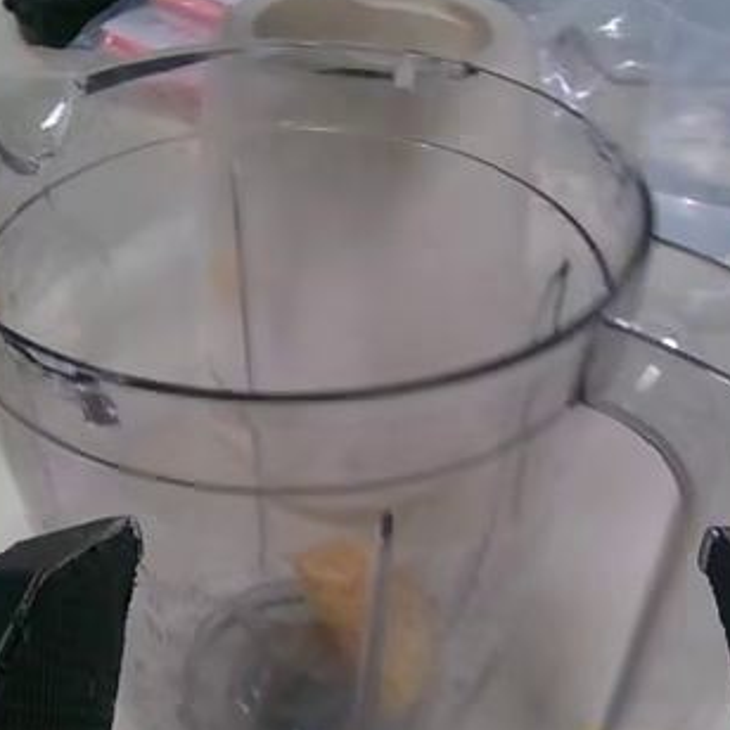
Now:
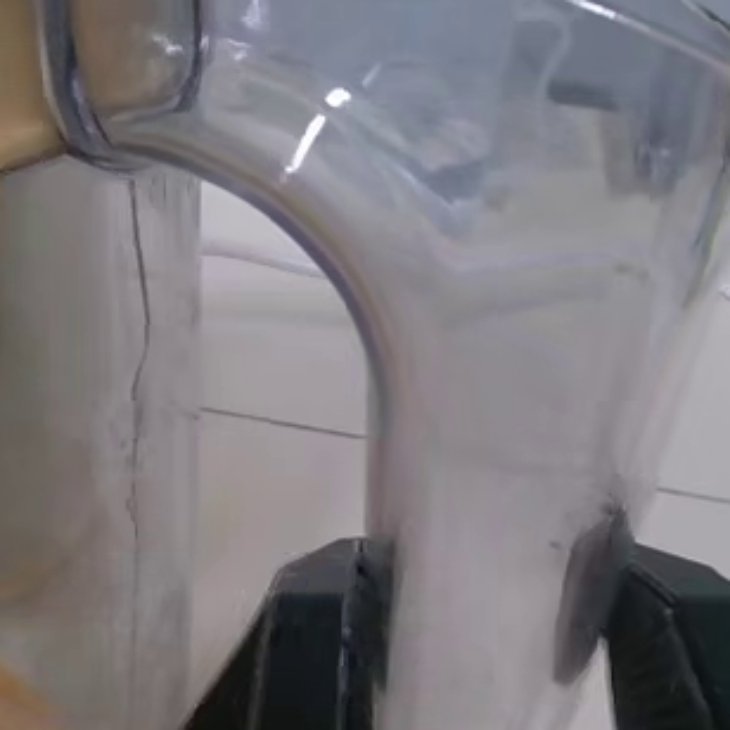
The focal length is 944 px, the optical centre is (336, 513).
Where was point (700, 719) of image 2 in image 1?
on the gripper
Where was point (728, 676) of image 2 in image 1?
on the gripper
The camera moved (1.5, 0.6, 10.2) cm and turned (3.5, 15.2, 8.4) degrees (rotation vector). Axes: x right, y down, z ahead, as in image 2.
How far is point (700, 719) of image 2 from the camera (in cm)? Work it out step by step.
Same point in image 1: it moves with the camera, so can't triangulate
Depth by eye ≈ 6.6 cm
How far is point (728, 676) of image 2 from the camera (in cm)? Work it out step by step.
Same point in image 1: it moves with the camera, so can't triangulate
Depth by eye ≈ 6.8 cm
